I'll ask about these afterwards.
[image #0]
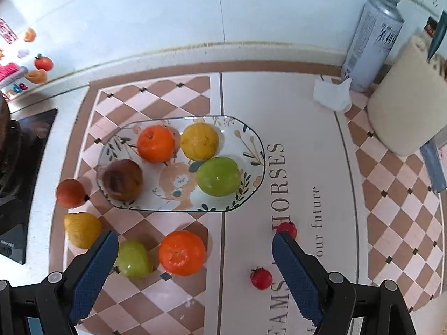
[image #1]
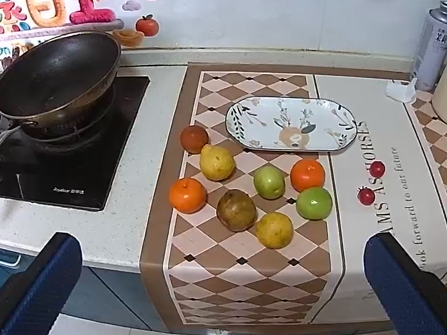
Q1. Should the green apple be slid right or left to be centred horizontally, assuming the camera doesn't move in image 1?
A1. Left.

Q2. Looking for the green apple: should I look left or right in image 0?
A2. Left.

